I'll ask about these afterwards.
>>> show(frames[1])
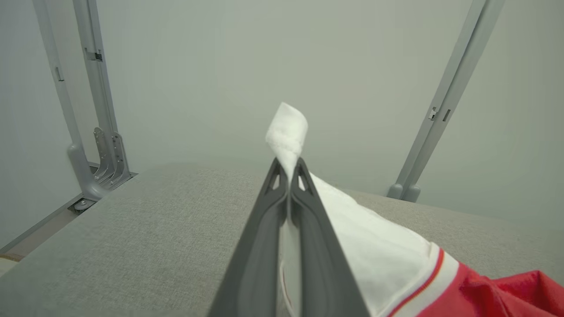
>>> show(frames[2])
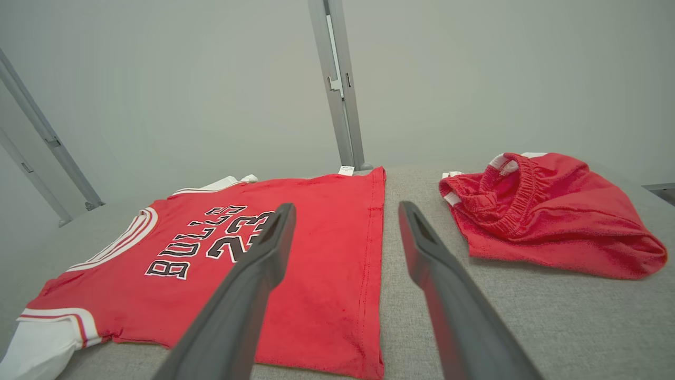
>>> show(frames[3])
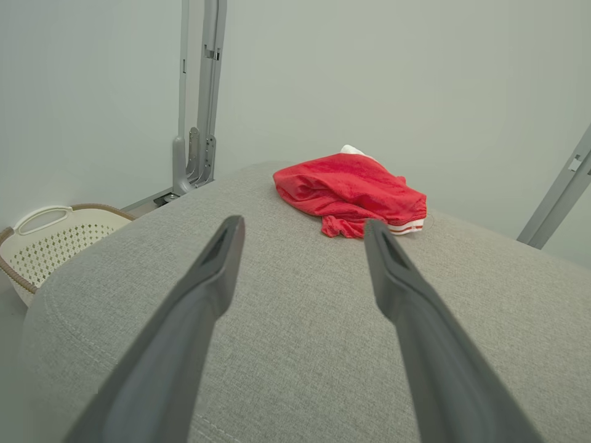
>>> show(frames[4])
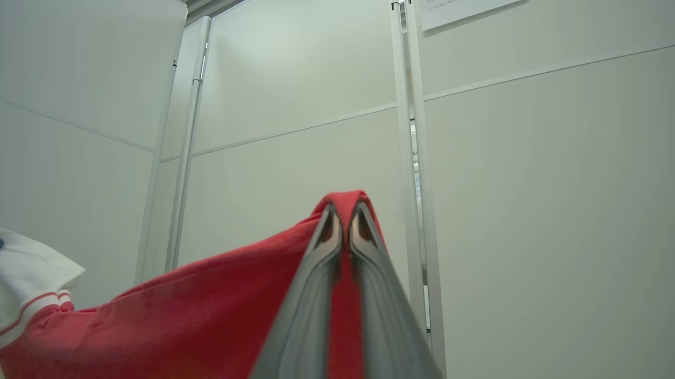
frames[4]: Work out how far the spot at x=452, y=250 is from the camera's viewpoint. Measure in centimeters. 65.3
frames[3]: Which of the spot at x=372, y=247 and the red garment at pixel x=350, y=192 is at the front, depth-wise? spot at x=372, y=247
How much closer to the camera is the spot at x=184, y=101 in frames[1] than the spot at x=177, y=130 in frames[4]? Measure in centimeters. 45.2
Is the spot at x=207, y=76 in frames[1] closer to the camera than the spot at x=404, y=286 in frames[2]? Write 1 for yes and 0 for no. 0
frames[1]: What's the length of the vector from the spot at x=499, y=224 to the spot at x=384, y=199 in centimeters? 20.8
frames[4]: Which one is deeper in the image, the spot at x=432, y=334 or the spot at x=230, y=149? spot at x=230, y=149
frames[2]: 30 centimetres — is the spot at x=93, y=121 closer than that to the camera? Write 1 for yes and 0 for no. 0
